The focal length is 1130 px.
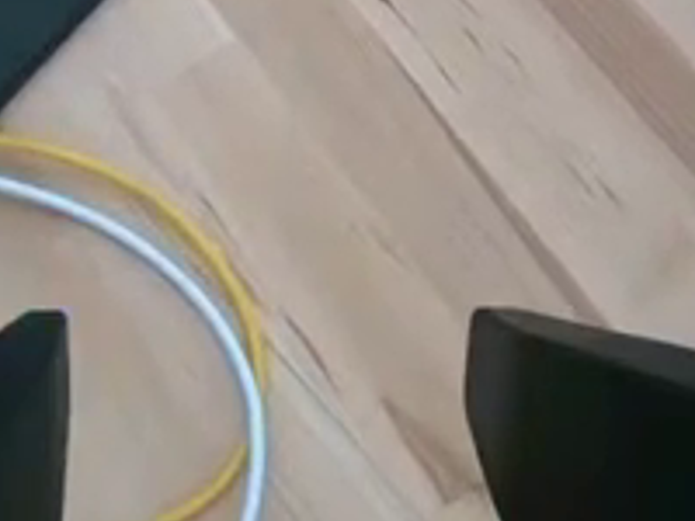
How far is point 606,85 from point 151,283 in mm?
179

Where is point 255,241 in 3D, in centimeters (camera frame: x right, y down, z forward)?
(-3.2, -0.7, 38.7)

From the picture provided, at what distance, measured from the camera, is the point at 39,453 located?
0.086 metres

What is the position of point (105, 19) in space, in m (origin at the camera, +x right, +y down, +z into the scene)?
(-0.090, -0.090, 0.405)

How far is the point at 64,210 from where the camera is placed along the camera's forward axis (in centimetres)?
37.9

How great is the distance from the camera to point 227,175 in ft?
1.288

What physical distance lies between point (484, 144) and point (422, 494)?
0.124 metres

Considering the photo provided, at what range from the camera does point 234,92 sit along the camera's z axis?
0.403 meters

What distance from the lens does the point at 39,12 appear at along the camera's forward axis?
397 millimetres

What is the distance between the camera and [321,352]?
14.90 inches

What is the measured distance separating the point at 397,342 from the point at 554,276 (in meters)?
0.059

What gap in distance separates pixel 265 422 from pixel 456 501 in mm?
64

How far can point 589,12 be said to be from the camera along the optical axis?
1.409ft

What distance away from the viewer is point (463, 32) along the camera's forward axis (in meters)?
0.421

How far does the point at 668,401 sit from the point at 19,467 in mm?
45

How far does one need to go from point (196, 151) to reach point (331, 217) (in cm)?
5.3

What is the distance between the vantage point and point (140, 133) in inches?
15.47

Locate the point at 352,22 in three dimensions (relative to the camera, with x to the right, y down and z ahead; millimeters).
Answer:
(1, -88, 417)
